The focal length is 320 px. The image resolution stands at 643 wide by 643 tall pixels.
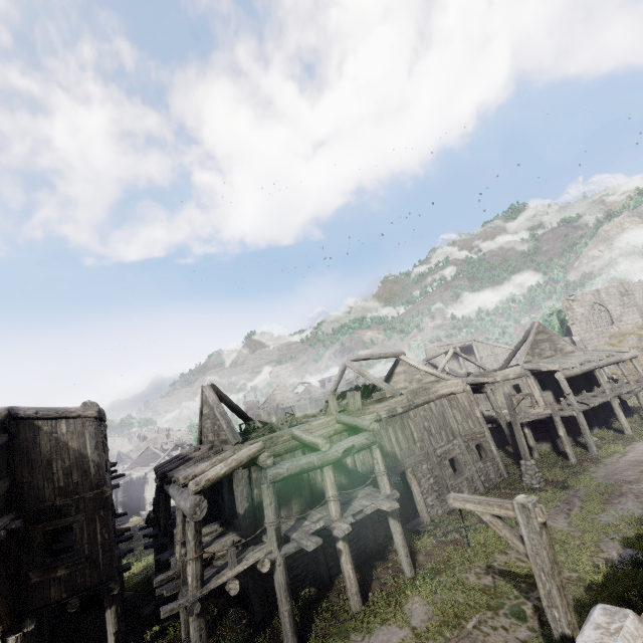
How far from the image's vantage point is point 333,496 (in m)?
11.1

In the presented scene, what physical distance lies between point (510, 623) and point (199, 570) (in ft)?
27.6

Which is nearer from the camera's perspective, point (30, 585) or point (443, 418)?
point (30, 585)

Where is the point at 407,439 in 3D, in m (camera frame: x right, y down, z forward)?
(4.35, 5.97, 16.27)

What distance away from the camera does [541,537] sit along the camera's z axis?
4766 mm

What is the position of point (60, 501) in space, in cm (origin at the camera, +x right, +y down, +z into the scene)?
(-813, 563, 1003)

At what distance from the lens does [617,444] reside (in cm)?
1981

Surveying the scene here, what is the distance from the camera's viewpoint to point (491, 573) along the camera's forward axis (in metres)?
10.5

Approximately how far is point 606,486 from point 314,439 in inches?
551

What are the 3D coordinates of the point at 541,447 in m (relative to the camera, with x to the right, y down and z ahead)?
(15.15, 8.70, 22.19)

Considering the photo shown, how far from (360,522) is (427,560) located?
2.85 meters

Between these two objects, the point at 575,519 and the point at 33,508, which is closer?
the point at 33,508

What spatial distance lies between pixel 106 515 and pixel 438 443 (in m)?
14.8

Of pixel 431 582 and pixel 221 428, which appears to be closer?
pixel 431 582

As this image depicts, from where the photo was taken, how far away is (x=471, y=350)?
4909cm

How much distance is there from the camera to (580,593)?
8922mm

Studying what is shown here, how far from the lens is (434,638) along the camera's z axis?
8461 millimetres

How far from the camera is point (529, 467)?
16.7m

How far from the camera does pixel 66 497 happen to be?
10.2m

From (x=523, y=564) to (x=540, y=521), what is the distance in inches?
332

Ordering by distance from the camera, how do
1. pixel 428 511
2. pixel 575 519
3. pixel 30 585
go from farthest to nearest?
pixel 428 511
pixel 575 519
pixel 30 585

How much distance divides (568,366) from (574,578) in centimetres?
1669

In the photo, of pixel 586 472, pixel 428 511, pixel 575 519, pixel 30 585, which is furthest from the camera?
pixel 586 472
